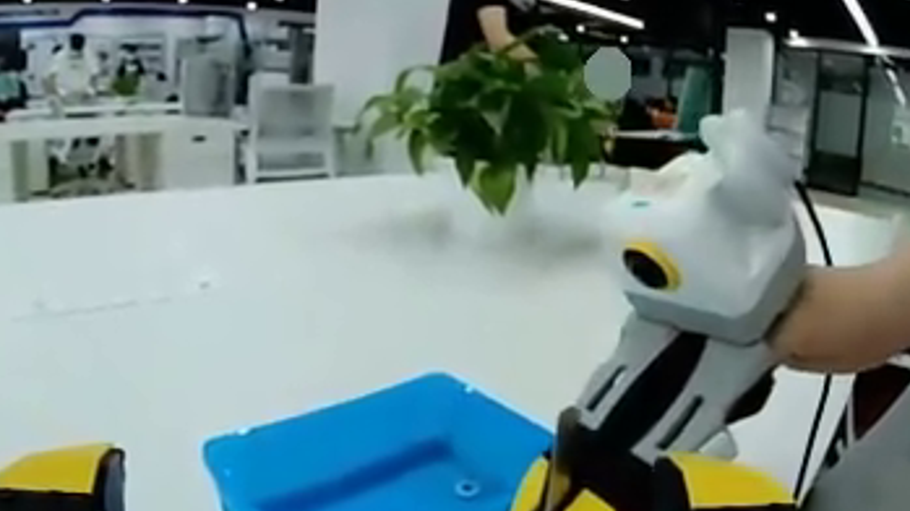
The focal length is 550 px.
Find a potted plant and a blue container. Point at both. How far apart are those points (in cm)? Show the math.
Potted plant: at (501, 113), depth ~ 72.2 cm
Blue container: at (368, 501), depth ~ 28.4 cm
Gap in the image plane ~ 32.5 cm
Depth gap = 72.2 - 28.4 = 43.8 cm
Total distance = sqrt(gap in the image plane**2 + depth gap**2) = sqrt(32.5**2 + 43.8**2) = 54.5 cm
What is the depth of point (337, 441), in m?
0.298
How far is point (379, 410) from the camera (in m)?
0.314
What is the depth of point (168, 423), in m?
0.344
